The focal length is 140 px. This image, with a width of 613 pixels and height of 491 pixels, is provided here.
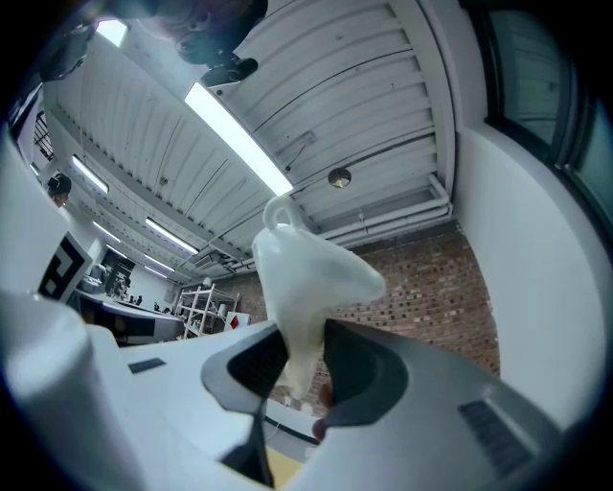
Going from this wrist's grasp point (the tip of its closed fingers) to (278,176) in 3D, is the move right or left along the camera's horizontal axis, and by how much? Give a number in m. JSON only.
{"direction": "left", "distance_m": 0.247}

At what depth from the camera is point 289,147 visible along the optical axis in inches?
47.42

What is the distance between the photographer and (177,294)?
157.43 inches

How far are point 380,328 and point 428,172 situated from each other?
1758 millimetres

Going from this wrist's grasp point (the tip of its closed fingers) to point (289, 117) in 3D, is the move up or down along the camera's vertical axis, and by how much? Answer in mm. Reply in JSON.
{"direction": "up", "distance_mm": 1163}

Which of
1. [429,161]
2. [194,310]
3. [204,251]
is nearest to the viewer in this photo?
[429,161]

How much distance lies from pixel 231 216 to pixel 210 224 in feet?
1.95

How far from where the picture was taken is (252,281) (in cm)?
278.7

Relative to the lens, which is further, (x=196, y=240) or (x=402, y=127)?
(x=196, y=240)

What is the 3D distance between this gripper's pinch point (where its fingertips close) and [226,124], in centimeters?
128.4

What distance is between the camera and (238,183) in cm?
157.1

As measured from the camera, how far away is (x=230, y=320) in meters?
1.63

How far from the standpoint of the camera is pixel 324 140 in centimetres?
113.5

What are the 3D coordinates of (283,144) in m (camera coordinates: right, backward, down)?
(-0.235, -1.180, -0.979)

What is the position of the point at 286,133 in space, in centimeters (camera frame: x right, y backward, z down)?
(-19.0, -109.5, -103.1)

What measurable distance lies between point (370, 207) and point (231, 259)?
290.5 cm

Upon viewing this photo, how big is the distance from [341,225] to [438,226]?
1290 millimetres

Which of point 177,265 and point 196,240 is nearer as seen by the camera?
point 196,240

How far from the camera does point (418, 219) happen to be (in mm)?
1302

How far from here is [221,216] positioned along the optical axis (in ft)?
6.83

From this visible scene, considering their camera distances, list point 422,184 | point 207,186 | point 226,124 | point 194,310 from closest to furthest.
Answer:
point 226,124 → point 422,184 → point 207,186 → point 194,310

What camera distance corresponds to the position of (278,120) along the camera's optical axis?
99.1 cm

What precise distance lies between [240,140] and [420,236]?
6.727 ft

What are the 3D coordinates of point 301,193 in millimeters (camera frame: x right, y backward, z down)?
(-81, -1673, -662)

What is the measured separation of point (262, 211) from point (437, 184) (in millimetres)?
2176

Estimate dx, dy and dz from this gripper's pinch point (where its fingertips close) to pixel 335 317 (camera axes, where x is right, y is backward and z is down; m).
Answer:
(0.333, -1.476, 0.767)

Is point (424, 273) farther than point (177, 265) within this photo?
No
